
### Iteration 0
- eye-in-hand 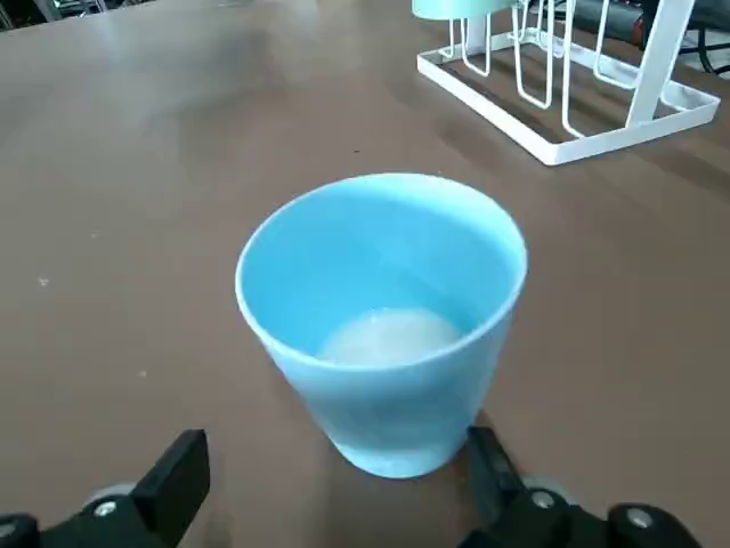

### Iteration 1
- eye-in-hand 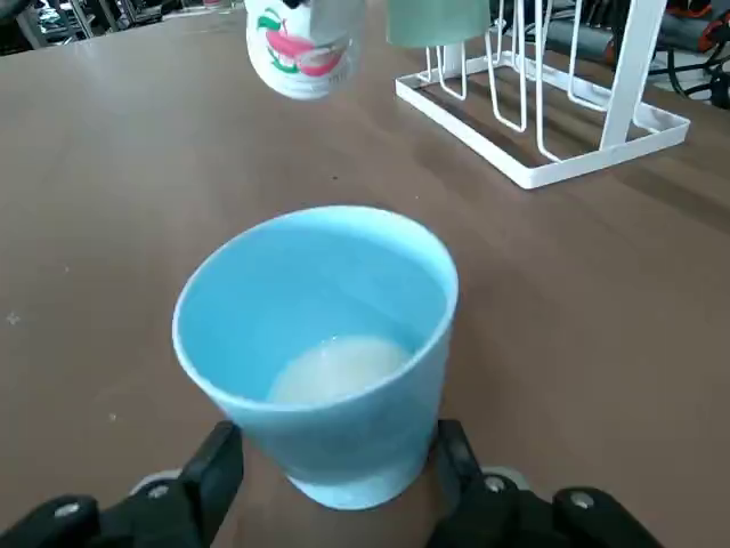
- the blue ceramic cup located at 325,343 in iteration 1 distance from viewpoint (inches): 7.2
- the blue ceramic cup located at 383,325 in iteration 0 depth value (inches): 6.9
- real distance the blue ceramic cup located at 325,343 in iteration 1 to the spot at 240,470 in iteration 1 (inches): 2.3
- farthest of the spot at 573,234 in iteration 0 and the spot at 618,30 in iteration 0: spot at 618,30 in iteration 0
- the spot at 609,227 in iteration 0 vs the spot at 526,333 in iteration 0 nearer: spot at 526,333 in iteration 0
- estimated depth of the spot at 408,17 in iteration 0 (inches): 23.7
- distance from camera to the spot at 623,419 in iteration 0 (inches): 6.4
